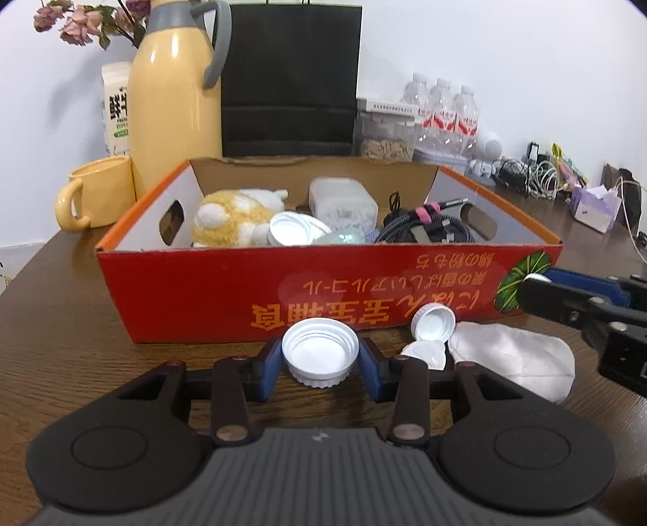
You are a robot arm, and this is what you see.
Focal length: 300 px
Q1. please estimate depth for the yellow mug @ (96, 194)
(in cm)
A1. About 30 cm from the camera.

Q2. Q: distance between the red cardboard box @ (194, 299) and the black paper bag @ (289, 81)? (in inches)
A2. 17 in or so.

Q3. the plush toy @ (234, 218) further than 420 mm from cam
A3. no

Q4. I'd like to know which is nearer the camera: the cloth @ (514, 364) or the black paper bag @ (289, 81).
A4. It looks like the cloth is nearer.

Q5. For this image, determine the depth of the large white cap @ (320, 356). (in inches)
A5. Approximately 6 in.

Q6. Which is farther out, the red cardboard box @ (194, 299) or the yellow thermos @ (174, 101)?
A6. It's the yellow thermos.

